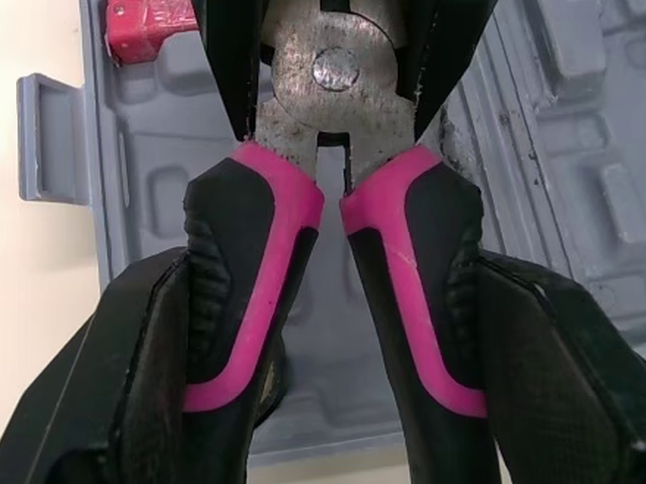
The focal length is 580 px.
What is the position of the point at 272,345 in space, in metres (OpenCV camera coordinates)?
(-0.007, 0.015, 0.082)

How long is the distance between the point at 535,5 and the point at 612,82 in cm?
3.4

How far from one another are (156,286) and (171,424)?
0.063 ft

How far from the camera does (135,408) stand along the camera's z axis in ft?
0.210

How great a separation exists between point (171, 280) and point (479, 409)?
0.152ft

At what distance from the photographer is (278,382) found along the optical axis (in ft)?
0.534

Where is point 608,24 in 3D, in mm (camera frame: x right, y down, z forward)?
(91, -70, 188)

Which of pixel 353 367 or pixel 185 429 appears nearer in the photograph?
pixel 185 429

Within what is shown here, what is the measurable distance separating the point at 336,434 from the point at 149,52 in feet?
0.441

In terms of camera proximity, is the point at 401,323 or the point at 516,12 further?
the point at 516,12

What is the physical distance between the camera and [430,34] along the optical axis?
0.090m

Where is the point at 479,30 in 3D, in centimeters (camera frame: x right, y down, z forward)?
(2.5, -3.4, 9.1)

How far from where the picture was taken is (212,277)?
82mm

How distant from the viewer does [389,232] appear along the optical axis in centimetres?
8.4

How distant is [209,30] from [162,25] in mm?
106

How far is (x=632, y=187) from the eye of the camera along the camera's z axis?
0.176 metres

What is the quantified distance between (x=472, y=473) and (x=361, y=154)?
0.048 metres

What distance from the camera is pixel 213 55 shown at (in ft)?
0.297

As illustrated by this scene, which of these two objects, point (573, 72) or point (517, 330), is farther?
point (573, 72)

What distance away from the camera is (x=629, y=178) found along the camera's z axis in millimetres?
176

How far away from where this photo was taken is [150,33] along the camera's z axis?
0.596ft
